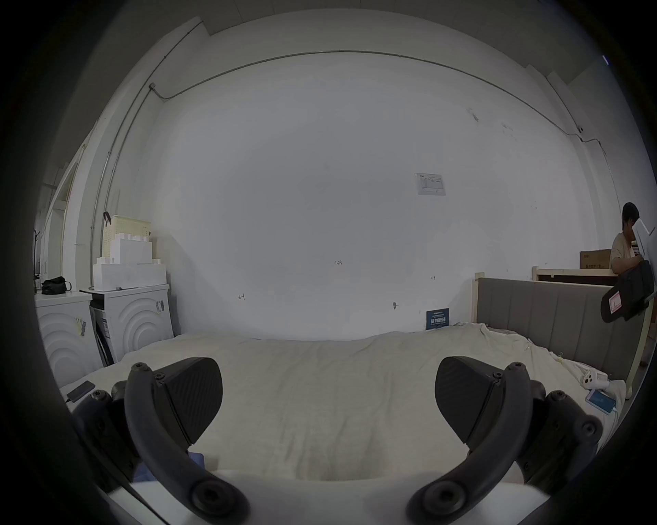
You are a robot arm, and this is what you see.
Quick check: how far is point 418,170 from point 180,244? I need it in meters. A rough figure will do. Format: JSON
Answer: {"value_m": 1.83}
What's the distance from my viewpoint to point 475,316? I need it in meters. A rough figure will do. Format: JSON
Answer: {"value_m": 1.04}
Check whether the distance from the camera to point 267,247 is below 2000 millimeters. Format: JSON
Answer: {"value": true}
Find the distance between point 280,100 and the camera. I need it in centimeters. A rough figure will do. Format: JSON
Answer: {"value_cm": 119}
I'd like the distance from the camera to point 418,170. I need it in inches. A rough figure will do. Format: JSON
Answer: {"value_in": 45}
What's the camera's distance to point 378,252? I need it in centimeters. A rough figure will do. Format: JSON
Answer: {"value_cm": 115}
